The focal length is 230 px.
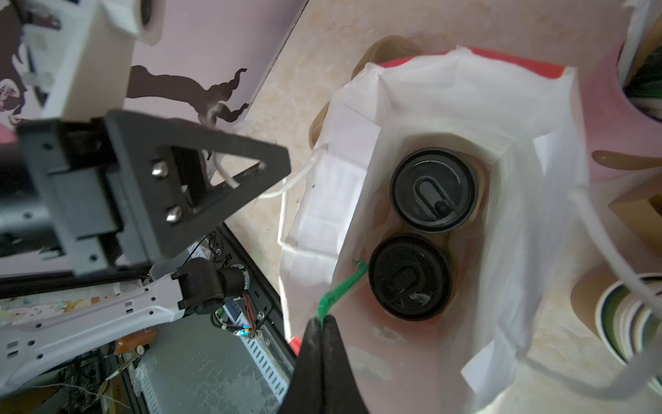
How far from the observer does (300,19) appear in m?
0.543

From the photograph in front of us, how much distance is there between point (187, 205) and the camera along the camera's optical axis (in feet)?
0.394

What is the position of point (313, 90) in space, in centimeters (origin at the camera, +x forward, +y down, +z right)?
(50.1, -21.4, -1.7)

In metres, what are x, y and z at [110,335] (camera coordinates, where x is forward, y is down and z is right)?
(0.317, 0.179, -0.289)

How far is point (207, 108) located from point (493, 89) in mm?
605

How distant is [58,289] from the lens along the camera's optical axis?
51.5cm

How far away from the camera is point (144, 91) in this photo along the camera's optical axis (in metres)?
0.476

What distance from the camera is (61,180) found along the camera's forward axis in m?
0.095

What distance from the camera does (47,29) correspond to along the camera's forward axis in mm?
104

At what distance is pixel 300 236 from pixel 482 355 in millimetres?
135

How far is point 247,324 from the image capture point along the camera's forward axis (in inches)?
19.57

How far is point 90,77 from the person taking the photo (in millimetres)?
115

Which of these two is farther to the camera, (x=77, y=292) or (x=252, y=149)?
(x=77, y=292)

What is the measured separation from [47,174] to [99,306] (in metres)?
0.342

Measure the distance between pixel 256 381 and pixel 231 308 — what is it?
14.6 centimetres

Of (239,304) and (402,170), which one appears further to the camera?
(239,304)

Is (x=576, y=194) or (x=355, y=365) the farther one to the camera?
(x=355, y=365)

